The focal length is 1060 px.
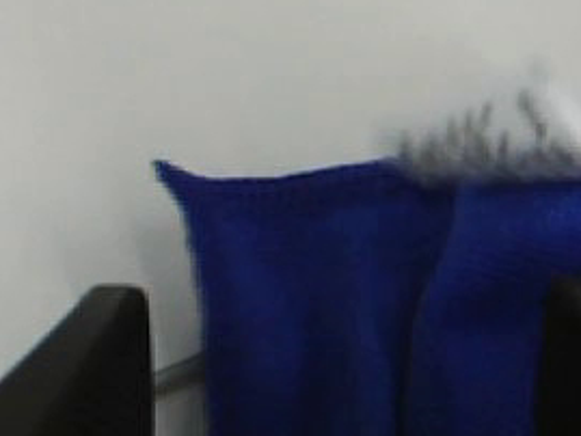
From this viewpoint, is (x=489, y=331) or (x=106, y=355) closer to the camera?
(x=106, y=355)

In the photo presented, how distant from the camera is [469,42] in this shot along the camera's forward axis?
0.206 meters

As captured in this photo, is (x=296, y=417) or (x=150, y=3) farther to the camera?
(x=150, y=3)

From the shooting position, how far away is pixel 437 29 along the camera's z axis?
0.683 feet

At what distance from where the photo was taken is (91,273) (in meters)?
0.190

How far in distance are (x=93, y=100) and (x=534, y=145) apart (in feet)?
0.279

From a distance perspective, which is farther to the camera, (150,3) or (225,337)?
(150,3)

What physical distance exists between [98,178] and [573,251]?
8.6cm

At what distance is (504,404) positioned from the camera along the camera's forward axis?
0.166 metres

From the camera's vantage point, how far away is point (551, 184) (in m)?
0.177

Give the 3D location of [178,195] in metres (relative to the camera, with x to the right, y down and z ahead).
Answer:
(-0.020, -0.004, 0.193)

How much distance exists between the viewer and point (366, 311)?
0.175 m

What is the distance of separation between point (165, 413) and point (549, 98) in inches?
3.36

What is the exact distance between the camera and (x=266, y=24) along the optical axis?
0.697 feet

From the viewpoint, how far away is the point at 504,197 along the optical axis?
0.582 ft

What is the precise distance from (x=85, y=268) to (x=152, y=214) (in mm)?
15

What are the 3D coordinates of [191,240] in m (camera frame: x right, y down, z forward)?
(-0.017, 0.004, 0.188)
